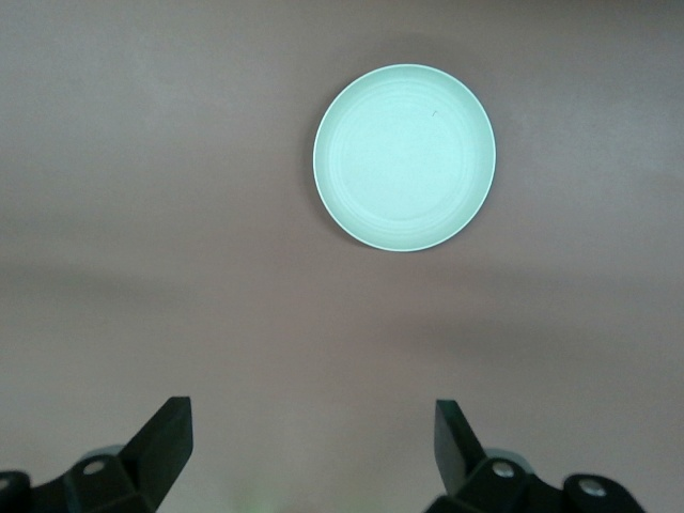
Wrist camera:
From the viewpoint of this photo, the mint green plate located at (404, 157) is 20.7 inches away.
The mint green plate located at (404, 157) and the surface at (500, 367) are 12.8 inches apart.
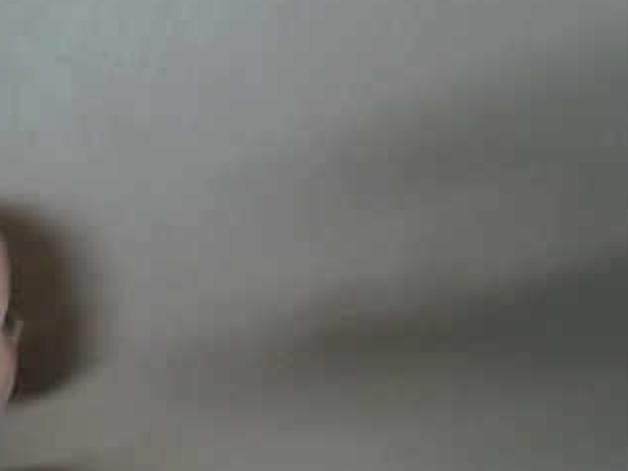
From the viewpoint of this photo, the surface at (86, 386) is 11.5 inches away.
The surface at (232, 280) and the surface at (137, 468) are 3.5 inches apart.
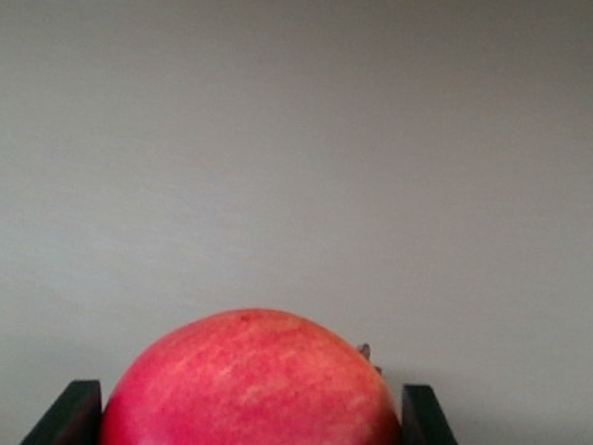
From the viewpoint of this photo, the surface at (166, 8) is 13.1 inches away.
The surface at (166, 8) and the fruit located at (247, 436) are 10.6 inches apart.
